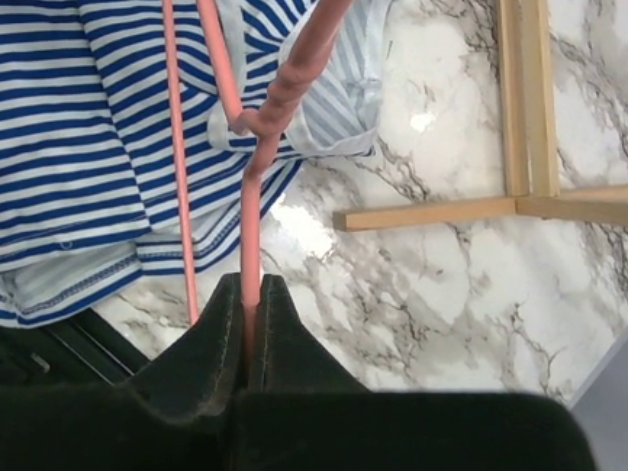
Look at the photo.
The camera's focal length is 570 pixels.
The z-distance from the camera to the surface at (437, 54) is 39.6 centimetres.
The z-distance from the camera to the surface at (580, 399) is 45.7 centimetres.
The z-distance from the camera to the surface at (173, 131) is 29.4 centimetres.
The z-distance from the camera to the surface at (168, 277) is 35.0 centimetres.
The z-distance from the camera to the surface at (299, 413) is 3.4 centimetres.
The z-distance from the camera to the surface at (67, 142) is 29.1 centimetres.
